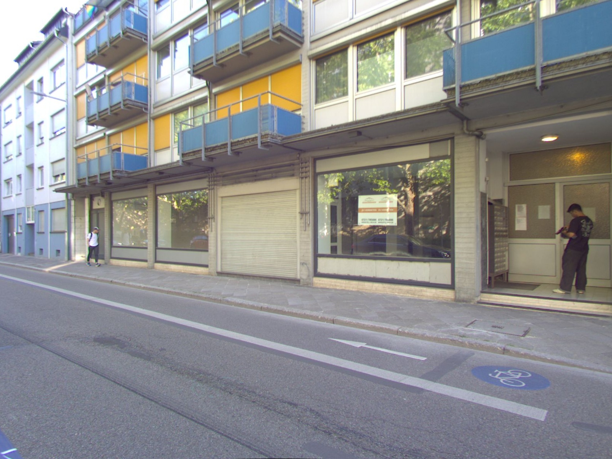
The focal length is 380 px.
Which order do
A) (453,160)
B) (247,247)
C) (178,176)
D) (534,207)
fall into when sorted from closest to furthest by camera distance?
(453,160) → (534,207) → (247,247) → (178,176)

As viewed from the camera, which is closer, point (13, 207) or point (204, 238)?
point (204, 238)

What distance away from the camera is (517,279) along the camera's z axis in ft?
31.2

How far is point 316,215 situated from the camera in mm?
10149

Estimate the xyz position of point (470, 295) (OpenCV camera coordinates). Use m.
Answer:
(3.21, 1.25, 7.74)

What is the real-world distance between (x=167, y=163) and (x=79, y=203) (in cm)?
898

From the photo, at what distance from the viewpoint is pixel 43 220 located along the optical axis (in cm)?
2329

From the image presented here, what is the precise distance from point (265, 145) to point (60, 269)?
1288 centimetres

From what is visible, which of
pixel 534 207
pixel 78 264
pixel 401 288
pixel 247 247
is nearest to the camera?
pixel 401 288

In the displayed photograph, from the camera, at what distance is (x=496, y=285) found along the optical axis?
27.6 feet

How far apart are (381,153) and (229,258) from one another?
5.97 metres

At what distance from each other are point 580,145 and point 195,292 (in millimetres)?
9553

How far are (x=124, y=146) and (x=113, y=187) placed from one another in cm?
353

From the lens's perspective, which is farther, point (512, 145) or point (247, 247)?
point (247, 247)

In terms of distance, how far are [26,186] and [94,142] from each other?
11763mm

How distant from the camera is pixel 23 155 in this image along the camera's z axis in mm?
25842

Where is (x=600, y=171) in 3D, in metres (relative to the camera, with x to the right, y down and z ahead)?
(6.25, -1.20, 8.58)

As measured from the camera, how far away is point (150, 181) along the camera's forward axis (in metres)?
14.9

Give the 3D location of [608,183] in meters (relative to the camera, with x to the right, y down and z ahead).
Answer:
(6.34, -0.94, 8.49)

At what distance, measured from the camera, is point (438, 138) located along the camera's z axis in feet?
26.7

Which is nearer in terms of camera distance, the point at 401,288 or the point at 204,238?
the point at 401,288

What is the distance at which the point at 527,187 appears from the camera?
30.7 feet

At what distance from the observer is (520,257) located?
373 inches
